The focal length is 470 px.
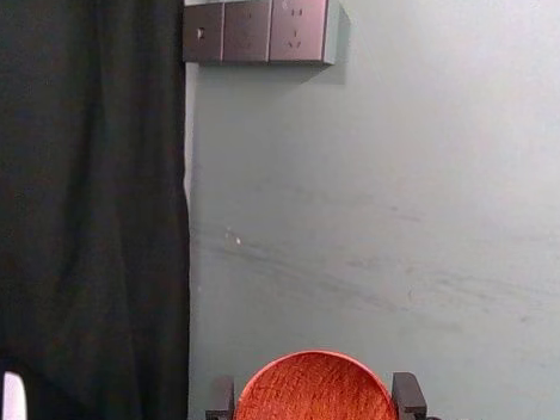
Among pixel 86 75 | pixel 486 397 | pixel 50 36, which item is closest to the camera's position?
pixel 486 397

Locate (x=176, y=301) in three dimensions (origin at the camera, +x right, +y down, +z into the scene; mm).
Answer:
(-188, 166, 849)

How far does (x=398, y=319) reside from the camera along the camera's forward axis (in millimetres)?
669

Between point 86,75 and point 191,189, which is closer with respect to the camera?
point 86,75

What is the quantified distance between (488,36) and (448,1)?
0.067 m

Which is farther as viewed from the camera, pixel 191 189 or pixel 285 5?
pixel 191 189

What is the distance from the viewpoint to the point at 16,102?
66.3 centimetres

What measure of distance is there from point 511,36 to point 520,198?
0.190 meters

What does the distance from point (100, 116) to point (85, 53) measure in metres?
0.096

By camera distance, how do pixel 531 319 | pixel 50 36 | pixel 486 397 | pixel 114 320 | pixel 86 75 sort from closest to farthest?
pixel 531 319
pixel 486 397
pixel 50 36
pixel 86 75
pixel 114 320

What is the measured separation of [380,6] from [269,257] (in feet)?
1.343

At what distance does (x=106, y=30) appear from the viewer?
28.43 inches

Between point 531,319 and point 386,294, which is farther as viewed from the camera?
point 386,294

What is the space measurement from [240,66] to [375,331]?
463mm

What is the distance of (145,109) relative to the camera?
30.60 inches

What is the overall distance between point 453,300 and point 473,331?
0.155ft

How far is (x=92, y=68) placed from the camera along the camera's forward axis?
0.725m

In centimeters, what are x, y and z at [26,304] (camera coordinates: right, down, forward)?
(-40.5, 15.2, 74.6)

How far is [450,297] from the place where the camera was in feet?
2.048

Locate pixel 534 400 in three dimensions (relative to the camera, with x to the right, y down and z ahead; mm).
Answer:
(321, 241, 583)

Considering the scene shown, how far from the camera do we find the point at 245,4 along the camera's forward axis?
0.685 meters

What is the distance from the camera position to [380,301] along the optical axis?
0.681 m

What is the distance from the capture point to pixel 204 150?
826 millimetres
